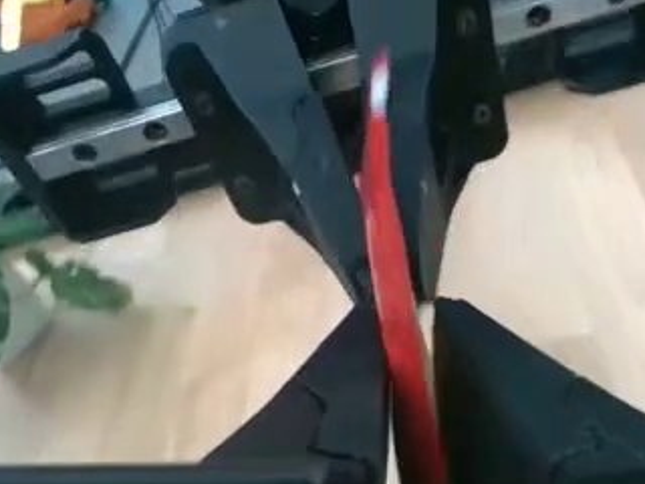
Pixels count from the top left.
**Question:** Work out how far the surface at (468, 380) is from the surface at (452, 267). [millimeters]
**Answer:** 295 millimeters

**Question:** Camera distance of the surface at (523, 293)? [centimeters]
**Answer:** 34.2 centimeters

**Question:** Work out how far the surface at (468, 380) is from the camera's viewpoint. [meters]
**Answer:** 0.083 meters

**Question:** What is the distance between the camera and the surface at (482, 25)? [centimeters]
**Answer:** 14.3 centimeters

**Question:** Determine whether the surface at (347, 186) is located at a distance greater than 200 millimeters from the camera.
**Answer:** Nope

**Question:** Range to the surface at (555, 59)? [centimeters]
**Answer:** 17.2 centimeters

